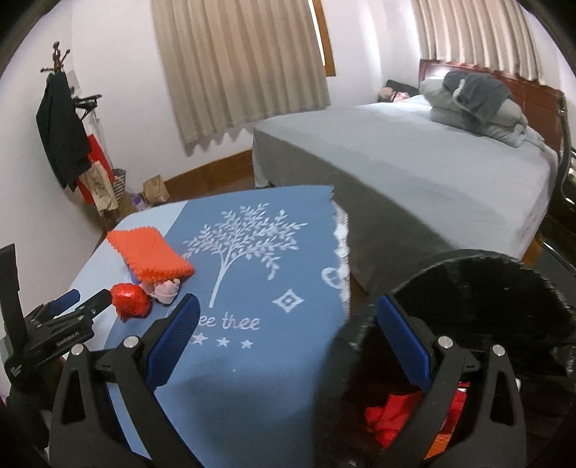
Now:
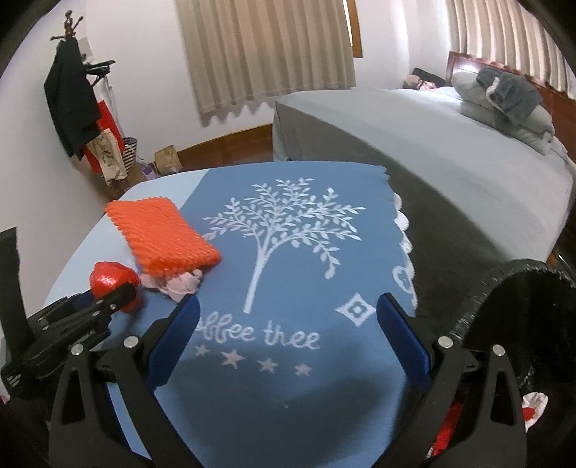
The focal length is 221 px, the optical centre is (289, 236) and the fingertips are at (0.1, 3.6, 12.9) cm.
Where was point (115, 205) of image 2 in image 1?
[113, 233]
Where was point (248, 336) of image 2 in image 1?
[211, 323]
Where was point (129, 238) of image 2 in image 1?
[125, 258]
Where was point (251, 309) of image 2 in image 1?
[213, 304]
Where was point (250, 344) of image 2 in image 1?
[212, 329]
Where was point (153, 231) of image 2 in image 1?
[144, 252]
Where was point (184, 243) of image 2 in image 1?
[167, 260]
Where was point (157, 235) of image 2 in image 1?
[146, 255]
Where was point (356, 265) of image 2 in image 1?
[293, 269]
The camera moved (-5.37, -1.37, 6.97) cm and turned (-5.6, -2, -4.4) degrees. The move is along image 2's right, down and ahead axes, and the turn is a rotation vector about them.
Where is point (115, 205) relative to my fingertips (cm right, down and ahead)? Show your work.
Same point in image 1: (113, 233)
Lens distortion: too large to triangulate
Depth ~ 20.3 cm
Right of the camera ~ -21.0 cm
Down from the camera ~ -3.8 cm
Offset = (right, down, depth) - fingertips = (-21.0, -3.8, 20.3) - (0.1, 3.6, 12.9) = (-21.1, -7.4, 7.4) cm
Would the fingertips close on that exact spot? no
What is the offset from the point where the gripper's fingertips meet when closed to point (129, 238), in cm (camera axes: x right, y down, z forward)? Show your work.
Same point in image 1: (125, 258)
Lens distortion: too large to triangulate
Depth ~ 17.3 cm
Right of the camera ~ -15.6 cm
Down from the camera ~ 0.3 cm
Offset = (right, down, depth) - fingertips = (-15.6, 0.3, 17.3) - (0.1, 3.6, 12.9) = (-15.7, -3.3, 4.4) cm
Would the fingertips close on that exact spot? no
